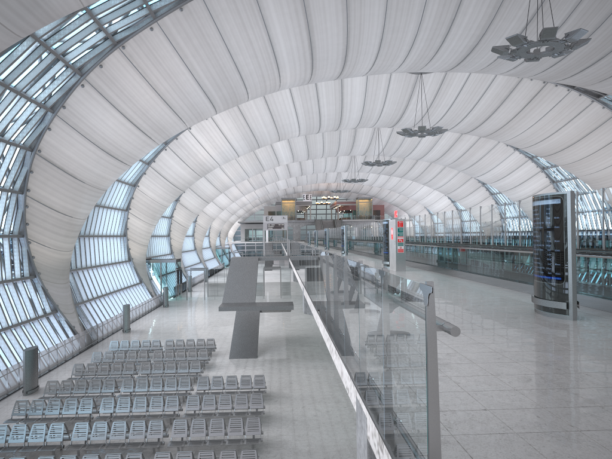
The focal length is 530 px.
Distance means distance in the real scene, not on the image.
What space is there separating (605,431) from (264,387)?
58.8ft

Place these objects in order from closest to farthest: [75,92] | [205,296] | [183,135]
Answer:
[75,92]
[183,135]
[205,296]

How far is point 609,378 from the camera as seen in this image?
462 cm

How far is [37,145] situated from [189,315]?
1995cm

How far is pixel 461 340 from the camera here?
636 centimetres

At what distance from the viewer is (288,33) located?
27.2 meters

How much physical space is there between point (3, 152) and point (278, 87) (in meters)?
15.9

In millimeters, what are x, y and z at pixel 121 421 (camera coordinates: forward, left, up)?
(15605, 5446, -5657)

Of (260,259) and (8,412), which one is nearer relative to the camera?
(8,412)

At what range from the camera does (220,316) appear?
41.7 m

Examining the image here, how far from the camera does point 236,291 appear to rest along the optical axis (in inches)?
1108

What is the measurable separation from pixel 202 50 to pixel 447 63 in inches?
616

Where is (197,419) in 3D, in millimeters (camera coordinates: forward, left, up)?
(15653, 3204, -5622)

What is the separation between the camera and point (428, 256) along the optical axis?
62.0ft

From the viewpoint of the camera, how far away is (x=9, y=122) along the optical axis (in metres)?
22.9

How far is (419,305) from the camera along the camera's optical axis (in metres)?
2.42

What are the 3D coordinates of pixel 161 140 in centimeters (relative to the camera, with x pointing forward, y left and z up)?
(3205, 873, 540)

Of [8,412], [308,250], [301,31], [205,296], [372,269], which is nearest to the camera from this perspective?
[372,269]

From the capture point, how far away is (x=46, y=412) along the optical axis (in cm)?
1758

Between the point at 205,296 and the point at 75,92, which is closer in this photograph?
the point at 75,92

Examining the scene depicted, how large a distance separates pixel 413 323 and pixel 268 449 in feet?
47.3

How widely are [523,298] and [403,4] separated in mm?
20686
